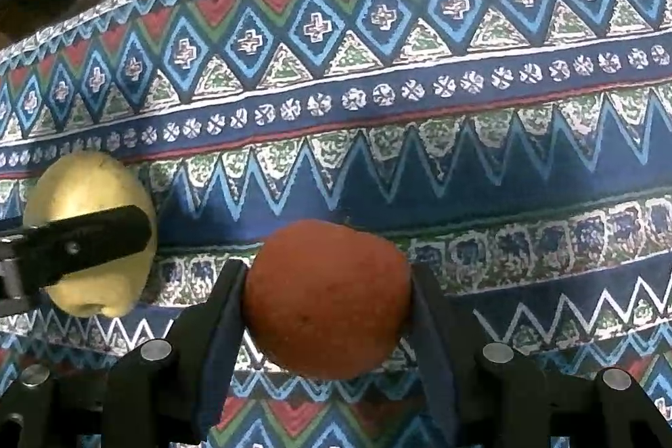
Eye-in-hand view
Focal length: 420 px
Query: I need the width of the red-orange fruit near (325,303). Answer in cm.
Result: approximately 4.2 centimetres
Query: How far away from the viewer does the yellow fruit near (80,184) sit in cm?
Result: approximately 15.9 centimetres
